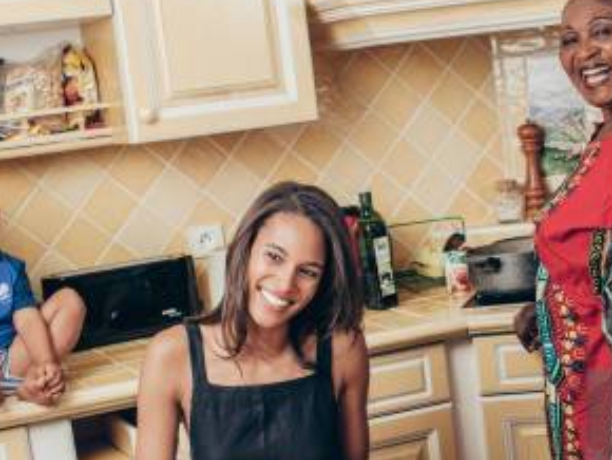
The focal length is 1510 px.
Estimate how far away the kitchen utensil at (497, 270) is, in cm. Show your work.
Endpoints: (467, 267), (538, 267)
Real size ≈ 17.1 cm
Size in the image = 538 - 467 = 71 px
Depth = focal length × real size / size in the image = 1510 × 17.1 / 71 = 363.7 cm
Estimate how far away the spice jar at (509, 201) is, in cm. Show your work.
Endpoints: (508, 178), (509, 223)
Real size ≈ 12.2 cm
Size in the image = √((509 - 508)² + (223 - 178)²) = 45 px
Depth = focal length × real size / size in the image = 1510 × 12.2 / 45 = 409.4 cm
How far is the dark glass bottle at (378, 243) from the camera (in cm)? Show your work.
Endpoints: (368, 191), (381, 309)
Real size ≈ 30.4 cm
Size in the image = √((381 - 368)² + (309 - 191)²) = 119 px
Depth = focal length × real size / size in the image = 1510 × 30.4 / 119 = 385.7 cm
